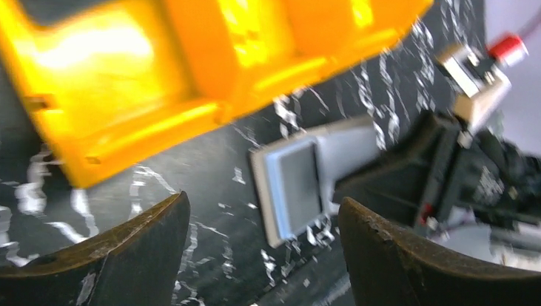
Q1. depth of the surface at [385, 97]
a. 18.5 cm
b. 28.3 cm
c. 43.3 cm
d. 12.0 cm
A1. c

Q2. Which has the lower depth value, the surface at [210, 74] or the surface at [483, 1]?
a. the surface at [210, 74]
b. the surface at [483, 1]
A2. a

Q3. Depth of the surface at [20, 17] from the viewer?
a. 13.2 cm
b. 25.7 cm
A3. a

